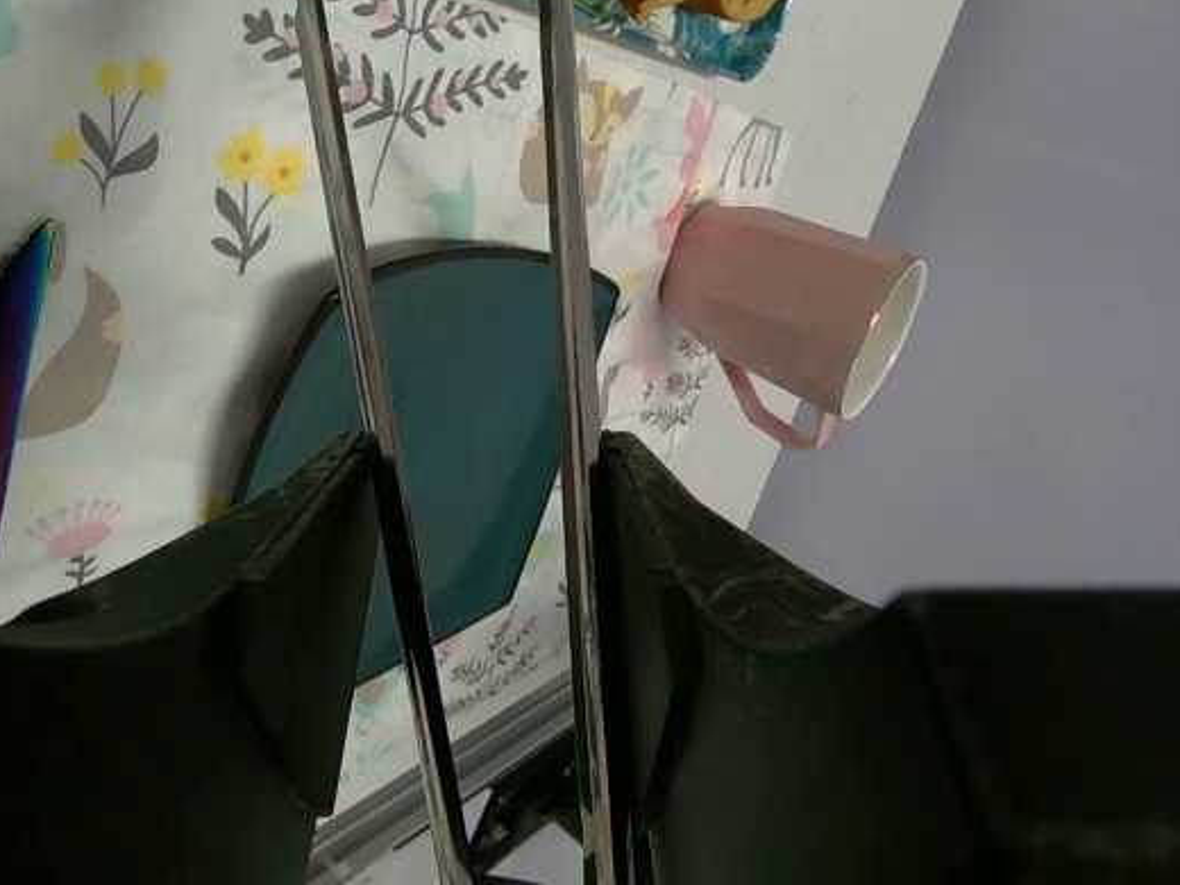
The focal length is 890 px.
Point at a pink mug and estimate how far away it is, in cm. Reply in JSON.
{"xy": [802, 305], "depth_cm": 40.4}
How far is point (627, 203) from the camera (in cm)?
39.8
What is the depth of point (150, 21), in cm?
20.2
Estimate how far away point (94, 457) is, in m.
0.240
